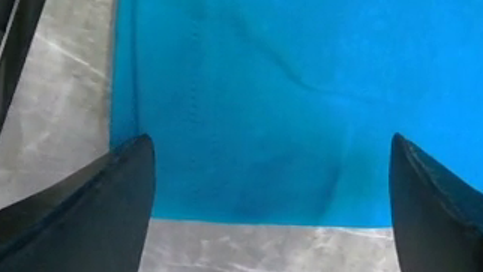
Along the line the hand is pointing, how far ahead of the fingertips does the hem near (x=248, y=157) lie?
around 12 millimetres
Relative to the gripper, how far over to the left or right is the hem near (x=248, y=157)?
left 7 millimetres
